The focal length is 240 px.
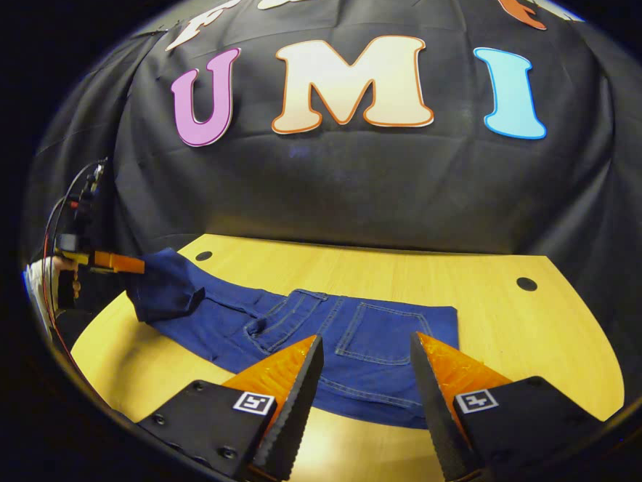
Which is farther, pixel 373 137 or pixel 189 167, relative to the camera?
pixel 189 167

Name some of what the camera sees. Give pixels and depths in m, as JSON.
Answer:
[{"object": "black cloth wall", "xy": [369, 182], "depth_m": 0.517}]

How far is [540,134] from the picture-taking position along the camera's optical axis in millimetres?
296

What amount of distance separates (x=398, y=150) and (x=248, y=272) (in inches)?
19.33

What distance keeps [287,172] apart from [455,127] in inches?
16.66

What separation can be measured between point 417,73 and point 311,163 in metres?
0.356

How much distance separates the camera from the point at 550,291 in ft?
1.011

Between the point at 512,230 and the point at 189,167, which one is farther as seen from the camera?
the point at 189,167

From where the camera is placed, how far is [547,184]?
346mm

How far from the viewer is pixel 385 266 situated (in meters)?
0.531

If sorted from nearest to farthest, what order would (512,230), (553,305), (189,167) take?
(553,305)
(512,230)
(189,167)

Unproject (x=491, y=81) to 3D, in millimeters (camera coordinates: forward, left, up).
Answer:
(294, -353, 420)

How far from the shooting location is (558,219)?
0.375 metres

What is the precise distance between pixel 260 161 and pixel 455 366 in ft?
2.046

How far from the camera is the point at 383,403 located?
0.202m

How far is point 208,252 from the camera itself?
0.712m

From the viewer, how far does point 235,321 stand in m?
0.385

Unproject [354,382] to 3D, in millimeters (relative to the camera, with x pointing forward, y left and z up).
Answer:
(239, -31, -200)
